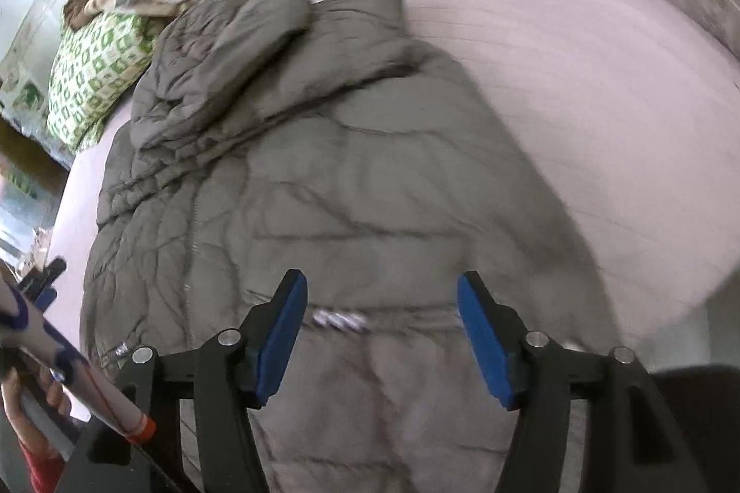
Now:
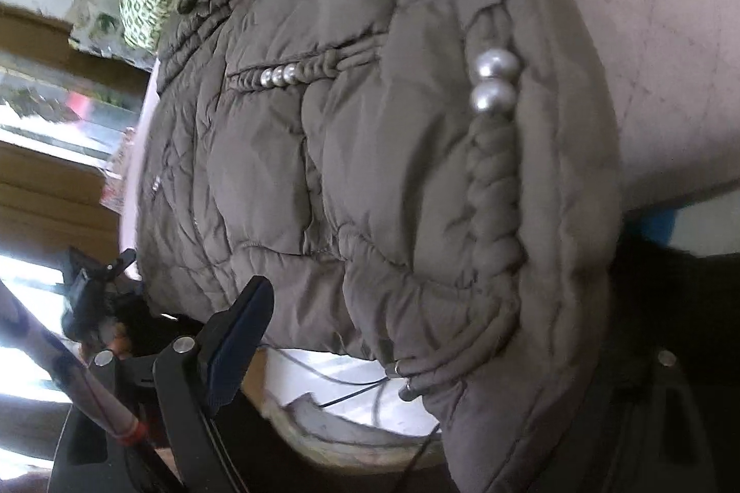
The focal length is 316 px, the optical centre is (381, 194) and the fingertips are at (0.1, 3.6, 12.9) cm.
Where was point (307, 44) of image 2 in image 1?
[377, 300]
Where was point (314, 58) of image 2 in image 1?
[383, 313]
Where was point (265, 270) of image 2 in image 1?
[330, 481]
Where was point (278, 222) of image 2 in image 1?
[352, 446]
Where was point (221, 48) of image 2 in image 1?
[214, 233]
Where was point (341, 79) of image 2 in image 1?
[416, 339]
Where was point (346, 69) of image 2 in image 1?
[419, 331]
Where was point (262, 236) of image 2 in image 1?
[331, 455]
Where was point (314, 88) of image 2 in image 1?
[387, 339]
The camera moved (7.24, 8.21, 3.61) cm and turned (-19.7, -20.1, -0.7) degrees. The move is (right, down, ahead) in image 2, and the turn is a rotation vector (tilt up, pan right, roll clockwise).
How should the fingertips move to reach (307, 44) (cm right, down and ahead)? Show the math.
Same point in image 1: (377, 300)
Lens distortion: too large to triangulate
Depth ≈ 13.6 cm
Right of the camera ≈ -3.6 cm
Down from the camera ≈ -7.2 cm
Offset = (right, down, depth) − fingertips = (-3.6, -7.2, 13.6) − (0.1, 3.6, 12.9) = (-3.7, -10.8, 0.7) cm
Is that point where the fingertips would close? no
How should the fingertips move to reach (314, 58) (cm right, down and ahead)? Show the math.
Same point in image 1: (383, 313)
Lens distortion: too large to triangulate
Depth ≈ 13.4 cm
Right of the camera ≈ -3.1 cm
Down from the camera ≈ -6.3 cm
Offset = (right, down, depth) − fingertips = (-3.1, -6.3, 13.4) − (0.1, 3.6, 12.9) = (-3.2, -9.9, 0.5) cm
Is that point where the fingertips would close? no
